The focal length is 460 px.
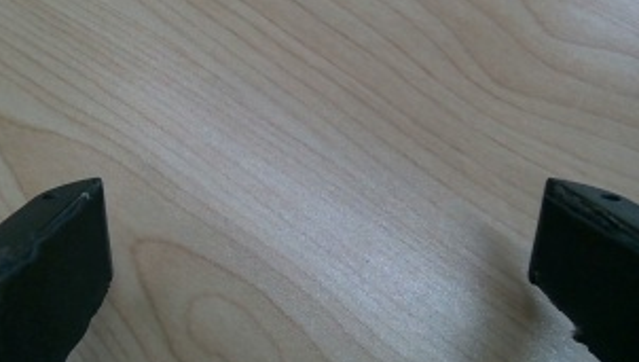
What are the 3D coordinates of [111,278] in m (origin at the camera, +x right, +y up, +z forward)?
(-0.046, -0.022, 0.099)

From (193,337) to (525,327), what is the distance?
7.2 cm

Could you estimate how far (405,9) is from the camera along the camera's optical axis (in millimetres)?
140

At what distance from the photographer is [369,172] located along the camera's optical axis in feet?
0.385

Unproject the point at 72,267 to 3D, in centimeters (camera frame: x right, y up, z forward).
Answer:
(-4.0, -1.4, 7.1)

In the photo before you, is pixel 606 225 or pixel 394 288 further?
pixel 394 288

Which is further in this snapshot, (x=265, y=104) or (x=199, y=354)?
(x=265, y=104)

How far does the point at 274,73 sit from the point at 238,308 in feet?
0.213

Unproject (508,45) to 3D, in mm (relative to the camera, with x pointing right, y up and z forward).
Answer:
(54, 39, 136)

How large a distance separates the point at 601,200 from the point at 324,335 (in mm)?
58

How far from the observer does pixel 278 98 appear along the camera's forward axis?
12.5 cm

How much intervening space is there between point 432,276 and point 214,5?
10.0 centimetres

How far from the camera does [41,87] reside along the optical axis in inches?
4.87

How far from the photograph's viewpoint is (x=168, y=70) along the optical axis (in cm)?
12.8

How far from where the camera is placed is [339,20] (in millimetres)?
138

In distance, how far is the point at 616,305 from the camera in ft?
0.237

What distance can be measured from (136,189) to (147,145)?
0.013 meters

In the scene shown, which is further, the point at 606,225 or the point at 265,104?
the point at 265,104

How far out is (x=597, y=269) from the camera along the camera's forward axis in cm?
7.5

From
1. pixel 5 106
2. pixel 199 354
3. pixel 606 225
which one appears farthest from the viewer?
pixel 5 106

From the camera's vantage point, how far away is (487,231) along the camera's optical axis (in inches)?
4.42

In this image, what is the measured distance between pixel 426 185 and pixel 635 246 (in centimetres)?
5.3

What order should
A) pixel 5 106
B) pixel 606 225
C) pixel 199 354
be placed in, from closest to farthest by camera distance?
pixel 606 225 → pixel 199 354 → pixel 5 106
